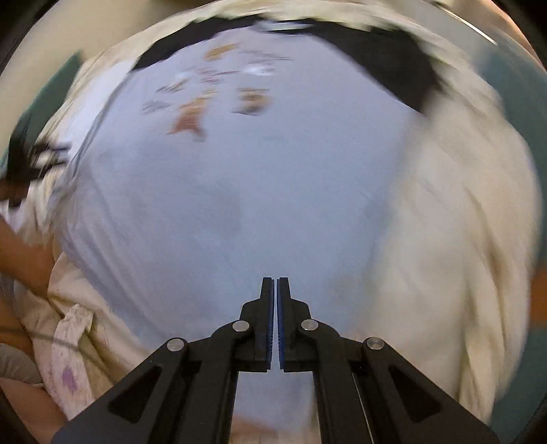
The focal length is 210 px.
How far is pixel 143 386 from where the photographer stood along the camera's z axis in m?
0.046

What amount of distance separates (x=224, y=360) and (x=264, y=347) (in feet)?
0.060

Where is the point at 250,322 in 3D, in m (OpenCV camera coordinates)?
(-0.010, 0.041, 0.086)

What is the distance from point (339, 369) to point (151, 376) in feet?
0.206

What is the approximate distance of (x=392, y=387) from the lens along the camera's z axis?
43 millimetres

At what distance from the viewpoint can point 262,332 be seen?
80mm

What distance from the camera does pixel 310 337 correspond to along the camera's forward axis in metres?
0.071

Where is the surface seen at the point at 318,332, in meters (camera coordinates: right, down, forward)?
(0.017, 0.040, 0.073)

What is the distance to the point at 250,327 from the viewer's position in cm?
7.8

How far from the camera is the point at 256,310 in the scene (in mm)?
94

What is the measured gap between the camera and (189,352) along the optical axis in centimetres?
6.6

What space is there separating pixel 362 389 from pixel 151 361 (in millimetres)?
75

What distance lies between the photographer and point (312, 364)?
2.55 inches

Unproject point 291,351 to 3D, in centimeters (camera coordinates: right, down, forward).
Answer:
(0.7, 4.5, 6.9)

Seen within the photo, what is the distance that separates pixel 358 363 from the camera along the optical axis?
6.2cm
